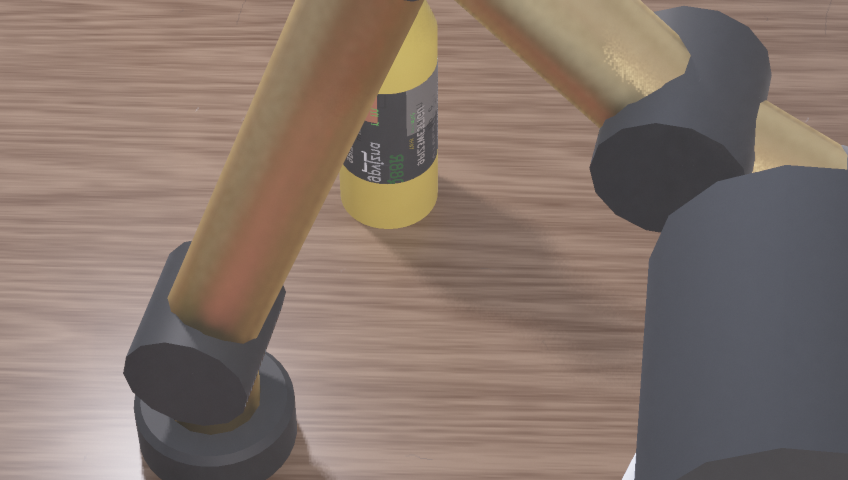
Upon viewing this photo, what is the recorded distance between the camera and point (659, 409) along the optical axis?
50.3 cm

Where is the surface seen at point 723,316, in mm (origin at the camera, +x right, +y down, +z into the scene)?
(67, 17, 503)

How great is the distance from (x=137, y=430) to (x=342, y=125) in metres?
0.293

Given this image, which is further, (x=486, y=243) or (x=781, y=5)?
(x=781, y=5)

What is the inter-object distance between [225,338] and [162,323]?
3.4 cm

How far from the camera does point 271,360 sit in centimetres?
124.4

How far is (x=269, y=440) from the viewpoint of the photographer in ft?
3.971

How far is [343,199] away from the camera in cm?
136.3

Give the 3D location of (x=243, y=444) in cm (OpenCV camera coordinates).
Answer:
(-9.7, 11.0, 120.6)

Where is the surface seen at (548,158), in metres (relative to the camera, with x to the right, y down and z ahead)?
(0.078, -0.051, 1.394)

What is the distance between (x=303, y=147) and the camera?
1.021 metres

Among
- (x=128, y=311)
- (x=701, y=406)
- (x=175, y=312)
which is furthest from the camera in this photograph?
(x=128, y=311)

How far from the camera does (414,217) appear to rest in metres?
1.355

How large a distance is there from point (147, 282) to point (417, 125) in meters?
0.188

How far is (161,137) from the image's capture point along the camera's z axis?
4.619 ft

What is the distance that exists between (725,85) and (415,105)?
0.369 meters

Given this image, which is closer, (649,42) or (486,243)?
(649,42)

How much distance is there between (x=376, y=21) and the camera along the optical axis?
0.952 metres

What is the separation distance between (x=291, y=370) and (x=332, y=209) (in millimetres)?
127

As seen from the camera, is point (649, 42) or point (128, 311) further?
point (128, 311)

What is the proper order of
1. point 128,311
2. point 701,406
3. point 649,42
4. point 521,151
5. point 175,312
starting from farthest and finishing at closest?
1. point 521,151
2. point 128,311
3. point 175,312
4. point 649,42
5. point 701,406

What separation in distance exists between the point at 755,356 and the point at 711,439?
0.023 m

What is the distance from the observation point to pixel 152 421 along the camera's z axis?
1.216 m
